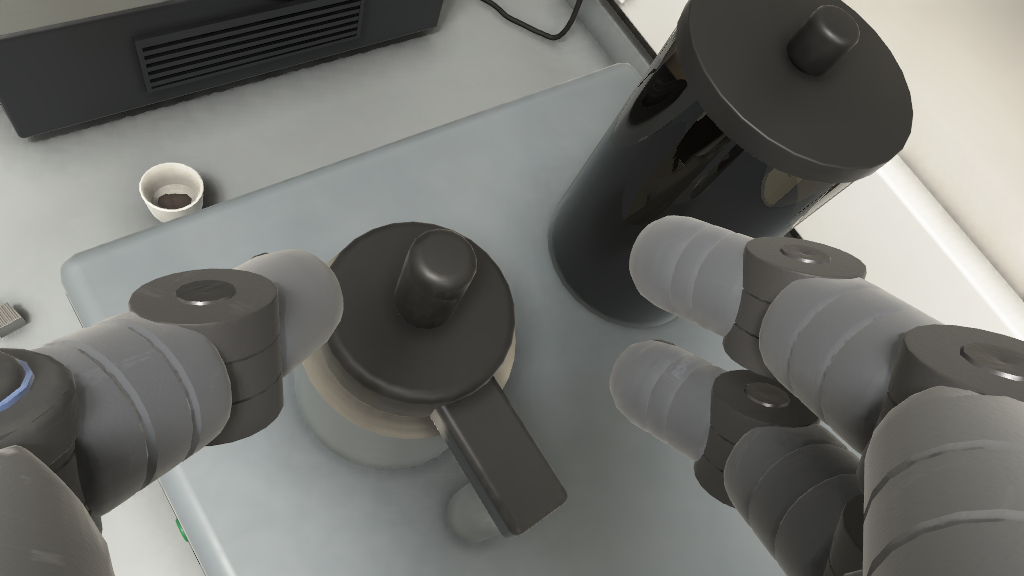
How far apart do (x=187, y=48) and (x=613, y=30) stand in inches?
17.96

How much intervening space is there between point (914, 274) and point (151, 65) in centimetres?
66.5

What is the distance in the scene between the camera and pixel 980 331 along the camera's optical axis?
0.10m

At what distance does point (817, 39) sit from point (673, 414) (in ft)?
0.68

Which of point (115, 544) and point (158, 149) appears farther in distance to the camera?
point (158, 149)

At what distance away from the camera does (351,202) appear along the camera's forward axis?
0.41 metres

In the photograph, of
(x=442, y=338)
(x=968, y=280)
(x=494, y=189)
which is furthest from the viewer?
(x=968, y=280)

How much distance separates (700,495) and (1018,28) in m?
0.41

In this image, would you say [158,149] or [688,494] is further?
[158,149]

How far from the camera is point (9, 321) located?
490 millimetres

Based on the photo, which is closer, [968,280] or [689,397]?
[689,397]

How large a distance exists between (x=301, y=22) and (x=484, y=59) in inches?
8.43

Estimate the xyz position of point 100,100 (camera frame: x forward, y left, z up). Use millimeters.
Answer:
(559, 337, 153)

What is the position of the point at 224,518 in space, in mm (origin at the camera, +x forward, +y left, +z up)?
(321, 135, -108)

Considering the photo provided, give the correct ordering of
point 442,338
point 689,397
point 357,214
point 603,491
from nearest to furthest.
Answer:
point 689,397 → point 442,338 → point 603,491 → point 357,214

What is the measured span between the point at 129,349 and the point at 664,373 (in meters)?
0.10

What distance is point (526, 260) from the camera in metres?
0.43

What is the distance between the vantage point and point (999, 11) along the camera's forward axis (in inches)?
19.55

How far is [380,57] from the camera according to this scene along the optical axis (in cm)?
71.0

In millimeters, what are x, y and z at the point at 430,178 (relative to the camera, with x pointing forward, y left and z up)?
(435, 52, 70)

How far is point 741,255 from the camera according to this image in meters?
0.13

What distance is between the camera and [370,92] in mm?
687

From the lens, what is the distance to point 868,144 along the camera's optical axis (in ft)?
0.94
